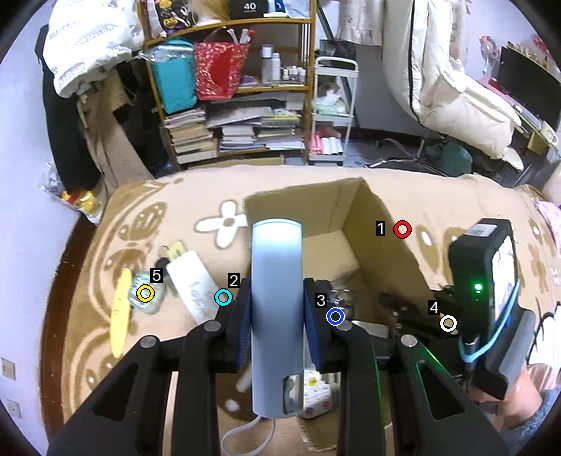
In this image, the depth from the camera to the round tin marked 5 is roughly 24.7 cm.
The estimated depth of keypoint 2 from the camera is 25.5 cm.
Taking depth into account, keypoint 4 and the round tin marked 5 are 44.8 cm apart.
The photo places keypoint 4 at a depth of 23.1 cm.
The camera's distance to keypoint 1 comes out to 33.9 cm.
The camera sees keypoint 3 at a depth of 8.6 cm.
